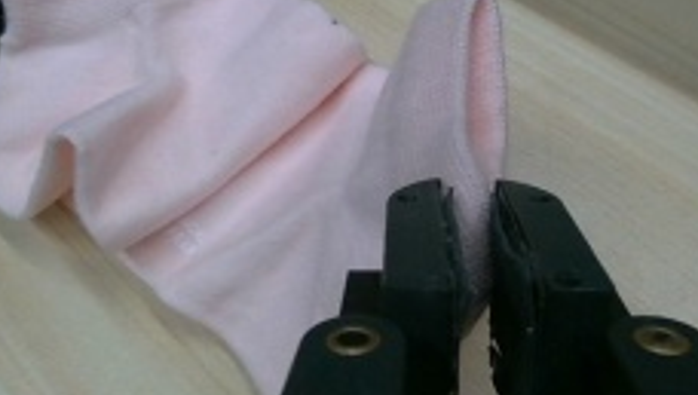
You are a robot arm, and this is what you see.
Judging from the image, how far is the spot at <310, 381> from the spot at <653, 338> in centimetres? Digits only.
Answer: 3.6
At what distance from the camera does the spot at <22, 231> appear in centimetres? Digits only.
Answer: 18.5
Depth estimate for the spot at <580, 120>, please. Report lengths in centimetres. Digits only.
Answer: 17.4
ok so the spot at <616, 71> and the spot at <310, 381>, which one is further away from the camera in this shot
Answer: spot at <616, 71>
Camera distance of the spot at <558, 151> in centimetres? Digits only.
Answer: 17.0
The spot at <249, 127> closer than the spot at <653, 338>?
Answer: No
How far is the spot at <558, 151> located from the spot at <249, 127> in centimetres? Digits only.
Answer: 8.1
